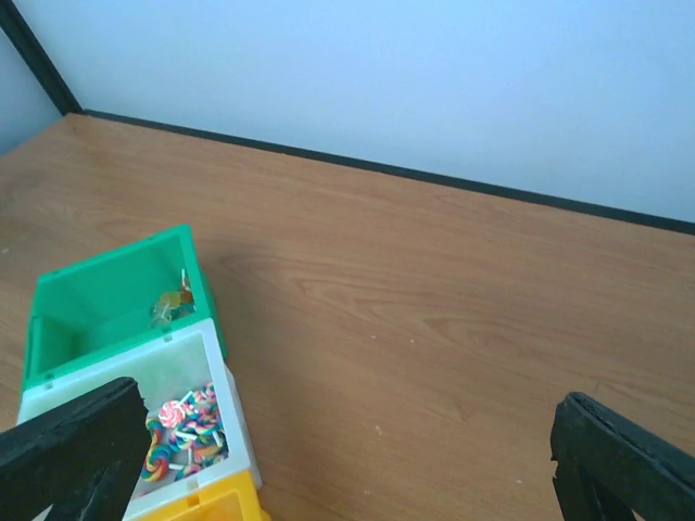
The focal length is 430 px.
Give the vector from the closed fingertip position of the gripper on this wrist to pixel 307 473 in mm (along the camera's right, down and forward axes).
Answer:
(-32, 129, 226)

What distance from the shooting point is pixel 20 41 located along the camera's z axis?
0.714 metres

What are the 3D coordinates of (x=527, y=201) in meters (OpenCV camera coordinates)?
(0.213, -0.069, 0.504)

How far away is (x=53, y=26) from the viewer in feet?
2.251

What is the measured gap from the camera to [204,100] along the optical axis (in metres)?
0.654

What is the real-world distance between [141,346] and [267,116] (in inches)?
16.07

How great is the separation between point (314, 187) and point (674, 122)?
383 mm

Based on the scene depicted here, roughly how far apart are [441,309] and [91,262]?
1.080 feet

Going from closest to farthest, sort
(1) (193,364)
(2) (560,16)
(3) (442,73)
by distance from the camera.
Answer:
(1) (193,364) → (2) (560,16) → (3) (442,73)

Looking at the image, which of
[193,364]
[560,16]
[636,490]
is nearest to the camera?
[636,490]

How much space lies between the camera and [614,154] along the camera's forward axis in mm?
441

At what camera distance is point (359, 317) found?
41.0 centimetres

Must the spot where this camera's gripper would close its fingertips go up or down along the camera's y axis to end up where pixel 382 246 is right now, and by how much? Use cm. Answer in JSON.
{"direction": "up", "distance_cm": 4.8}

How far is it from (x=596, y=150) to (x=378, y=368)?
32.5cm

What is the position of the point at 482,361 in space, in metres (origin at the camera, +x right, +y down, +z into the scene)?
(0.115, 0.088, 0.364)

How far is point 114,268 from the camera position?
40.0cm

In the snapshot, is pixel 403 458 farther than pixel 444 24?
No

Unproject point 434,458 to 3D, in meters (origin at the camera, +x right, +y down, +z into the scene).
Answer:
(0.065, 0.149, 0.318)

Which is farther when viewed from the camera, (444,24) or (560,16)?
(444,24)

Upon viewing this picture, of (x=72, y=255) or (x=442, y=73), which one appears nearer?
(x=442, y=73)

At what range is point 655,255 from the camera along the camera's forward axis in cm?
41.5

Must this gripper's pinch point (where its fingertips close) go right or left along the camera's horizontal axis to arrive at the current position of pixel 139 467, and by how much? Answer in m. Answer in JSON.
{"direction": "left", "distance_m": 0.046}

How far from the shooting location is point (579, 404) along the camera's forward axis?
0.275 feet

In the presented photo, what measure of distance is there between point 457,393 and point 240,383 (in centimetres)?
18.8

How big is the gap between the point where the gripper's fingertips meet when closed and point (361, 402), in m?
0.272

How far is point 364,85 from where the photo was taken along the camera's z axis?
1.680ft

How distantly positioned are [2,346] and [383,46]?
0.512 m
